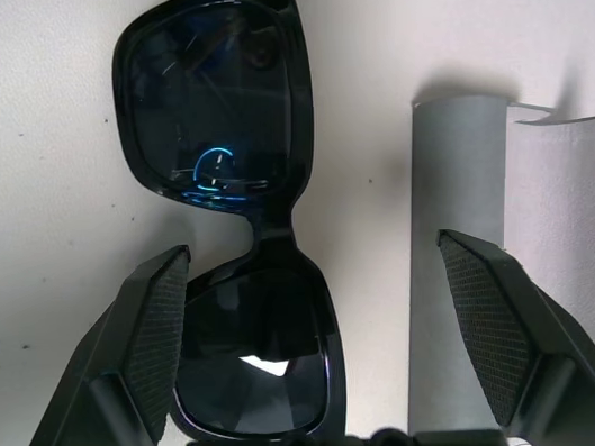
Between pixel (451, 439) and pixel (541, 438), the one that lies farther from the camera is pixel (541, 438).
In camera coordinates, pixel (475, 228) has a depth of 16.7 cm.
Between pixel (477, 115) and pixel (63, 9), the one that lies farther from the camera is pixel (477, 115).
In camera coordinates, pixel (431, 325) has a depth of 17.2 cm.
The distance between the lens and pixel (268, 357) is 14.1 cm.
